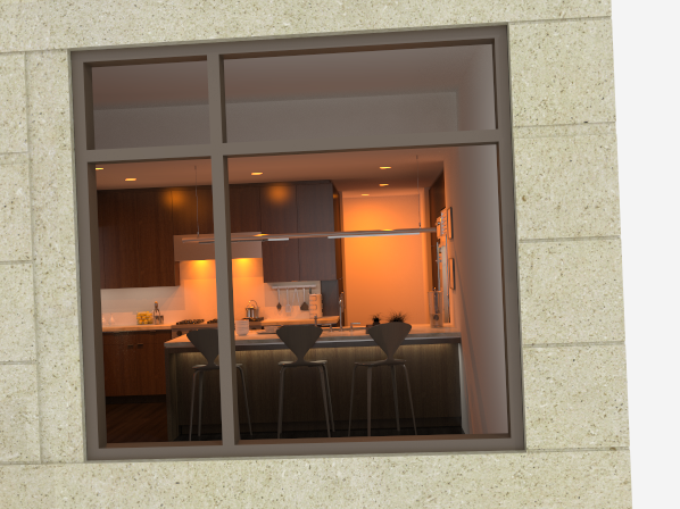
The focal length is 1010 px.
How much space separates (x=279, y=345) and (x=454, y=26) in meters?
4.59

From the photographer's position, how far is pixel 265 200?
40.0 feet

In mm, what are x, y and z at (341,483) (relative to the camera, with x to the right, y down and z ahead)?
(8, 1183, 5203)

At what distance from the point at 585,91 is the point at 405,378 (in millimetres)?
4785

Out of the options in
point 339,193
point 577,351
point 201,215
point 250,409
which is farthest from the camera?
point 339,193

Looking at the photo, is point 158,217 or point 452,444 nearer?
point 452,444

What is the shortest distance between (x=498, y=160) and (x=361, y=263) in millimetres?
10730

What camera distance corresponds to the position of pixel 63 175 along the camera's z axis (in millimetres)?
5331

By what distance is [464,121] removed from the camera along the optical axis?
26.0ft

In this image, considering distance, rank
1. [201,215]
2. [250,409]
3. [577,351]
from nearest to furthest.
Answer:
[577,351], [250,409], [201,215]

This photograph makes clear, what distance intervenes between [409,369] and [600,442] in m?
4.37

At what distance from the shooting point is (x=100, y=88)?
767cm

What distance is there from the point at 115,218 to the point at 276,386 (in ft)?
12.8

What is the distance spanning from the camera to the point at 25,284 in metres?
5.32

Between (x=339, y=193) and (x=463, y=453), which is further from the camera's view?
(x=339, y=193)

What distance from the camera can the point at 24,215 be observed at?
5.32m

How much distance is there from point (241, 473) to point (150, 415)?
19.5 feet

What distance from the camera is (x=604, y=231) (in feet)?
16.9

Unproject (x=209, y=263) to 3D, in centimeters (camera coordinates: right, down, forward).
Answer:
(-162, 11, 1254)

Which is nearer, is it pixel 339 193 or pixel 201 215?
pixel 201 215

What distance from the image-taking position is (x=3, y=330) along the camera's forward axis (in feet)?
17.5

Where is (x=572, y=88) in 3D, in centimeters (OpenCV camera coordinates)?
(118, -85, 515)

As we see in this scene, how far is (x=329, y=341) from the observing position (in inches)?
362
